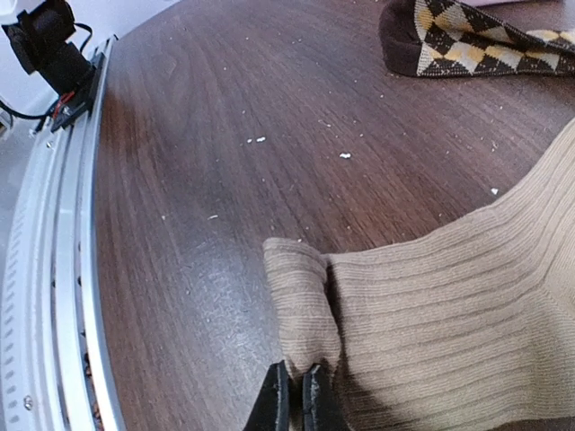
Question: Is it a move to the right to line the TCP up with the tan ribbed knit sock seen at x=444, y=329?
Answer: yes

